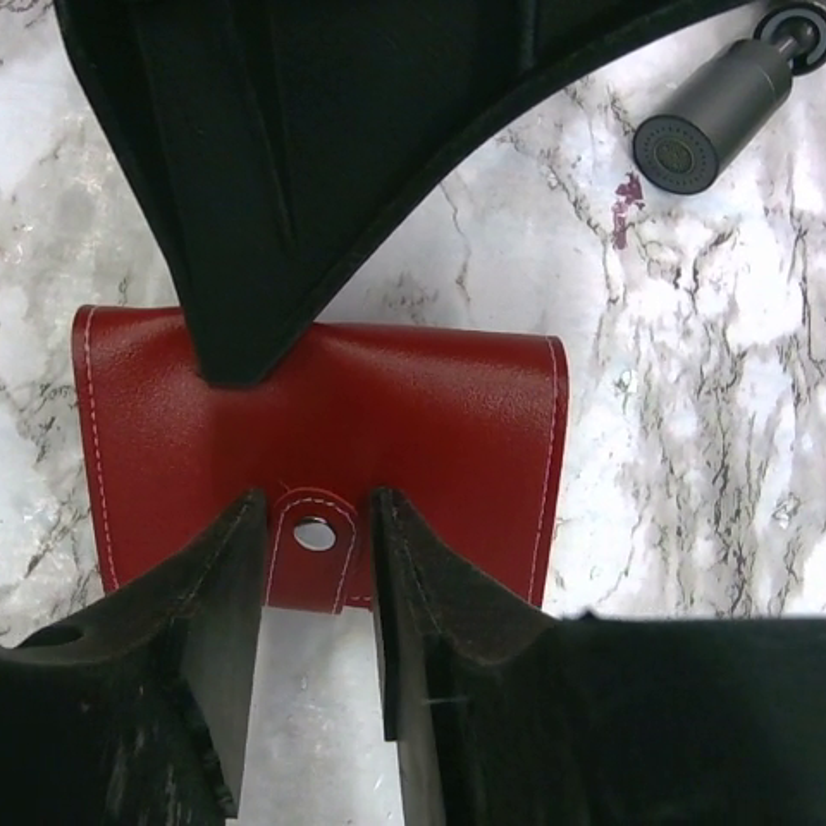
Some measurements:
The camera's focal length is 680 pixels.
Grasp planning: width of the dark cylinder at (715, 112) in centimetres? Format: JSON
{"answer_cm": 2.5}

